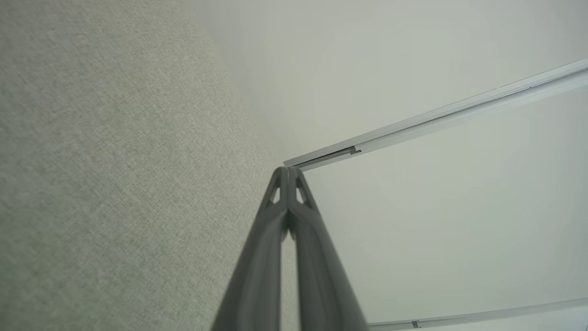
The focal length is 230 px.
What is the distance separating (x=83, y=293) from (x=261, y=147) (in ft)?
0.918

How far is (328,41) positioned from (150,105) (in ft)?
1.594

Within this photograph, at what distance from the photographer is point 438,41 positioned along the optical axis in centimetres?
51.4

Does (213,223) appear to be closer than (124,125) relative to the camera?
No

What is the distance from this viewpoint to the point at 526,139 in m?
0.559

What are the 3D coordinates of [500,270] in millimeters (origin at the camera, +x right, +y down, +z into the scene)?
(710, 377, 731)

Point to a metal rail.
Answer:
(436,115)

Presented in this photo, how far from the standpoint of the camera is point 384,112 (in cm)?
61.8

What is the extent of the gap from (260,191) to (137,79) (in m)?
0.189

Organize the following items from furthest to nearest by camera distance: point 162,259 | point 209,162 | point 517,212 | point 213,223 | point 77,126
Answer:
point 517,212
point 209,162
point 213,223
point 162,259
point 77,126

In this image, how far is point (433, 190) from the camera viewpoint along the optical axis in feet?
2.192

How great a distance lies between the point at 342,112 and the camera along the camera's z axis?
0.641 meters

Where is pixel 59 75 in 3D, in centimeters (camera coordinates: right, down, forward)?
(-15.1, -5.5, 13.7)

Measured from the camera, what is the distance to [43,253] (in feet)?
0.356

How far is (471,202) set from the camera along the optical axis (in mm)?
658

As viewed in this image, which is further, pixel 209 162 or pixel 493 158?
pixel 493 158

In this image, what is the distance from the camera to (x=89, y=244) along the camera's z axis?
12.7cm

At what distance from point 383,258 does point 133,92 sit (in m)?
0.885
